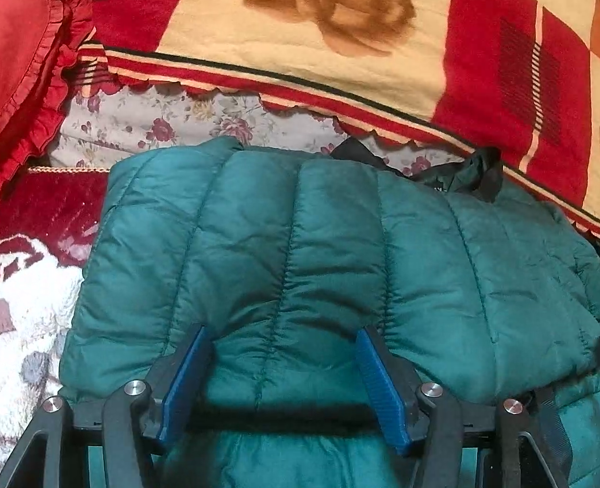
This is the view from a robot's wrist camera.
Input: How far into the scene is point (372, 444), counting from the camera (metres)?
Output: Depth: 0.089 m.
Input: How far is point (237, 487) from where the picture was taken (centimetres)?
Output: I'd estimate 7.3 cm.
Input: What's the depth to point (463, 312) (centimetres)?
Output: 11.0 cm or so.
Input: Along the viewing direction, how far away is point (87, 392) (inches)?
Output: Roughly 3.3 in from the viewpoint.
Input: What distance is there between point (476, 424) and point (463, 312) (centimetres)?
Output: approx 5.6 cm
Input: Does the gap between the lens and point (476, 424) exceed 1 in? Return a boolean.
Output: true
